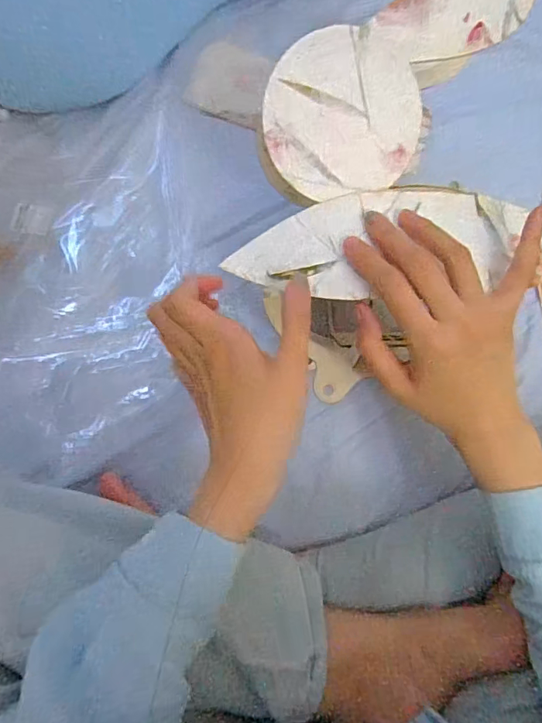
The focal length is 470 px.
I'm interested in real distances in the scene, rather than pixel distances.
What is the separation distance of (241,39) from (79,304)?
0.333m

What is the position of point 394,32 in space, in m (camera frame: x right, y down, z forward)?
(0.081, -0.216, 0.307)

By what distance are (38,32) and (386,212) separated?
0.430m

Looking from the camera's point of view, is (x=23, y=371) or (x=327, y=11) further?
(x=327, y=11)

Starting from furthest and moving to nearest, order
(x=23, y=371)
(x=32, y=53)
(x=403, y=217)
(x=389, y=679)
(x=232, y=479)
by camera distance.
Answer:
1. (x=32, y=53)
2. (x=23, y=371)
3. (x=389, y=679)
4. (x=403, y=217)
5. (x=232, y=479)

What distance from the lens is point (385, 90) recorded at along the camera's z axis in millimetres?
317

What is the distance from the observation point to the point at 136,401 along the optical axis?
44.0cm

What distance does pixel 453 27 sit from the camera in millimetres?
310

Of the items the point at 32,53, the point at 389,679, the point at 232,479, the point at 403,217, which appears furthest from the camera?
the point at 32,53

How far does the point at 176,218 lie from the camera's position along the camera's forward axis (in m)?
0.470

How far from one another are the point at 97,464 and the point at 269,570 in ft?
0.577

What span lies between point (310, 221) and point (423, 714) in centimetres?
38.7

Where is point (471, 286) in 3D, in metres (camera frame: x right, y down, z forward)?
(0.130, -0.048, 0.298)

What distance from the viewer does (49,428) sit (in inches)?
16.76

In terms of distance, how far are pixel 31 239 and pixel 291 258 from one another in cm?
27.5

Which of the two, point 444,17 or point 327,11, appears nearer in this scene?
point 444,17

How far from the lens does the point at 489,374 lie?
1.028 ft

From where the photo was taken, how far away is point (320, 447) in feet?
1.491

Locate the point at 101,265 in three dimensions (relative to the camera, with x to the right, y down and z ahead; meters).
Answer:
(-0.165, -0.094, 0.457)

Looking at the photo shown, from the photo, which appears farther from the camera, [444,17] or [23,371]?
[23,371]

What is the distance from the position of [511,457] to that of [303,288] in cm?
18.5

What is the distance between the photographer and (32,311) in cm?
44.5

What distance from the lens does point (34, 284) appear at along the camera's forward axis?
1.469 feet
